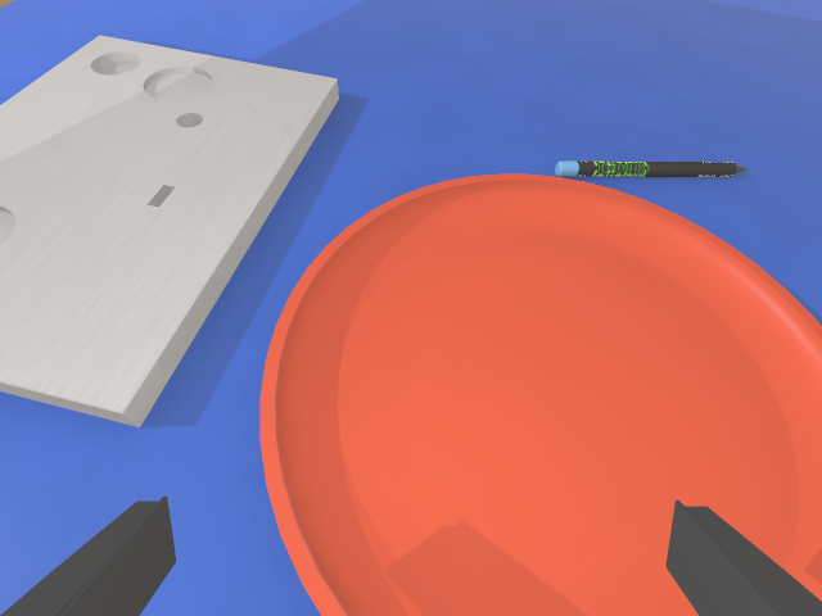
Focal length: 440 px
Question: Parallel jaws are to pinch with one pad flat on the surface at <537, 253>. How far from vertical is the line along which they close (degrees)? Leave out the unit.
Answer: 0

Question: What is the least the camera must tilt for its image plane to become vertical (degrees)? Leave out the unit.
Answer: 55

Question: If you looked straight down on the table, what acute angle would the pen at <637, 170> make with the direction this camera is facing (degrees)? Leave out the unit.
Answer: 81

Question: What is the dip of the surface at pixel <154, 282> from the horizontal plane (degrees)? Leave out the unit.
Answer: 0

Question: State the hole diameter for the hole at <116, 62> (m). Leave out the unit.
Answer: 0.03

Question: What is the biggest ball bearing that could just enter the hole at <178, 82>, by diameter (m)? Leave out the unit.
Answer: 0.04

